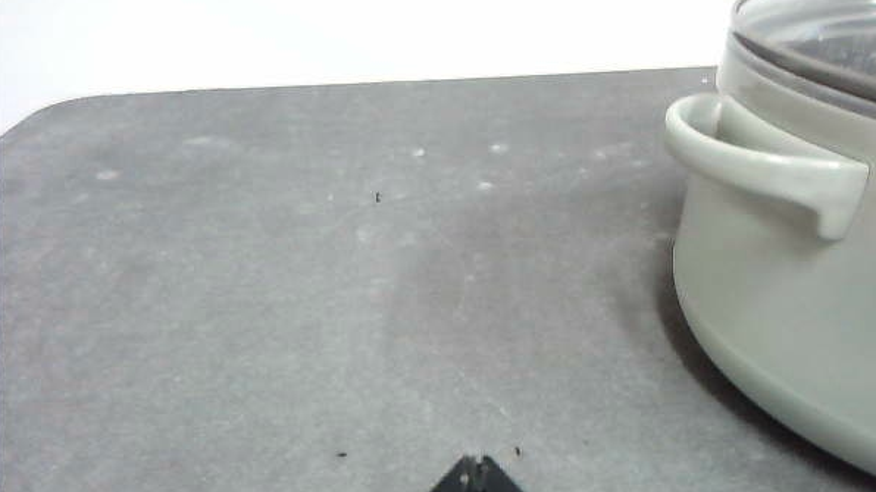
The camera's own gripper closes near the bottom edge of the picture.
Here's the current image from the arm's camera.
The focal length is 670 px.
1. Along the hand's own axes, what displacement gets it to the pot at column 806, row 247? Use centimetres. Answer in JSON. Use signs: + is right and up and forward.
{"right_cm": 10.5, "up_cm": 2.6, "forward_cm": 9.7}
